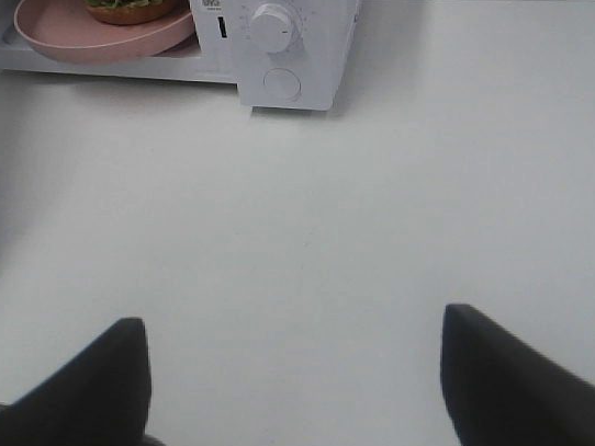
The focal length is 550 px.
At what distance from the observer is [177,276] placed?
1.438 feet

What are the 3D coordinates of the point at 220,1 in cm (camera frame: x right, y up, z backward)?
(-6.5, 18.7, -45.8)

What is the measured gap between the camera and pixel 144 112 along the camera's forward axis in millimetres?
576

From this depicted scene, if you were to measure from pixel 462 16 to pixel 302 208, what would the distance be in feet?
1.13

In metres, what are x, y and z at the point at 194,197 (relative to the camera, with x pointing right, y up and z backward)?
(-0.093, 0.023, -0.492)

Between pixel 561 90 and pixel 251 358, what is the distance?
40.2cm

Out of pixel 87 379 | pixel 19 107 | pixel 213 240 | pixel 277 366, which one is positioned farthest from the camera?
pixel 19 107

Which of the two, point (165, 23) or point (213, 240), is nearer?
point (213, 240)

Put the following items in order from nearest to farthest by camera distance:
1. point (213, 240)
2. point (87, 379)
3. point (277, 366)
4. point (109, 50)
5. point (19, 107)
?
point (87, 379) < point (277, 366) < point (213, 240) < point (109, 50) < point (19, 107)

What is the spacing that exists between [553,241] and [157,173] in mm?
346

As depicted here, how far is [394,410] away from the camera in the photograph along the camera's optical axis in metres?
0.36

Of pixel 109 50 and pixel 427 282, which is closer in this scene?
pixel 427 282

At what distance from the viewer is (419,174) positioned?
0.49m

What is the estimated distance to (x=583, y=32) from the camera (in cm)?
60.6

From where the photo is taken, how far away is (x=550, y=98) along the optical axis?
0.54 metres

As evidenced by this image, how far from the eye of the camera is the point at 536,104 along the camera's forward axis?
53.6 centimetres

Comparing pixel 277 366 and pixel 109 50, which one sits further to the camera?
pixel 109 50

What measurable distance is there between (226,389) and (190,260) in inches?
4.57

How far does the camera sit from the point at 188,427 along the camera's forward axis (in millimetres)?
362

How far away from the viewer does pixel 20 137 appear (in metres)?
0.57

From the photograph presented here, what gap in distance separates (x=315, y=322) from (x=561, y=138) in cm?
28.9

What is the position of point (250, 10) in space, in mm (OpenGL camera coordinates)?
(-39, 180, -459)

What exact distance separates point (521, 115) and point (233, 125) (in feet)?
0.92
